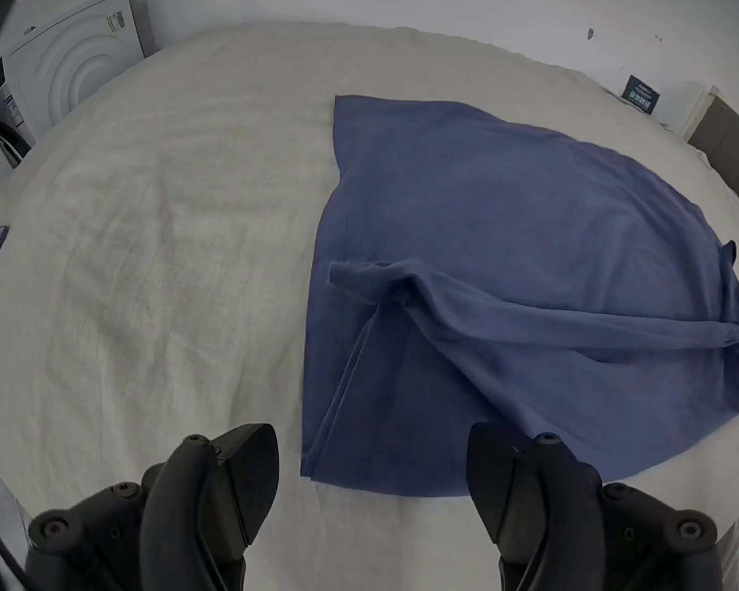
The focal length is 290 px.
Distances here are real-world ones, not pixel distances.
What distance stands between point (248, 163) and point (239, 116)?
0.101 metres

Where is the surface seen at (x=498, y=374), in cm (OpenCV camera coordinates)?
(6.7, 4.1, 13.8)

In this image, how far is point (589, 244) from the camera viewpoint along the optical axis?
0.633 feet

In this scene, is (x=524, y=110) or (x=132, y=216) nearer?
(x=132, y=216)

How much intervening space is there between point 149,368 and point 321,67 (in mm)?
428

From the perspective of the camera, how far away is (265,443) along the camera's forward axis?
0.103 meters

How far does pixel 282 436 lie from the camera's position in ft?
0.408

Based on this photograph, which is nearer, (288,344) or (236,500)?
(236,500)

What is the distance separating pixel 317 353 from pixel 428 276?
7.0 cm

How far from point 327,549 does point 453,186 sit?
24.5 centimetres

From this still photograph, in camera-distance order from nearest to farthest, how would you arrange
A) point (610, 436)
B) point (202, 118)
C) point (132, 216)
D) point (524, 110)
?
1. point (610, 436)
2. point (132, 216)
3. point (202, 118)
4. point (524, 110)

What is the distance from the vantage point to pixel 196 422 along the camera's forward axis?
0.122 m

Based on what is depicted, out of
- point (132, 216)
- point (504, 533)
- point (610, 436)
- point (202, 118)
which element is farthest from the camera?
point (202, 118)

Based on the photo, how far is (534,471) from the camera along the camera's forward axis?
62 mm

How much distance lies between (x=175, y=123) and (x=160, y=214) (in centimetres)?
17.1

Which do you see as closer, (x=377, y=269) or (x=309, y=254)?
(x=377, y=269)

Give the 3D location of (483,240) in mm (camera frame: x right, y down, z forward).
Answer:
(77, -37, 184)

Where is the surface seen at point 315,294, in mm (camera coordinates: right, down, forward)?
(-30, -1, 160)

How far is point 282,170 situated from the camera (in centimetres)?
21.0

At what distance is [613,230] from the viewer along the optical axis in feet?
0.677

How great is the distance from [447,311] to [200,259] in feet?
0.514

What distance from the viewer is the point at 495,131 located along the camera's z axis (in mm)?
254

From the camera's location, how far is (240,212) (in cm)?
18.8
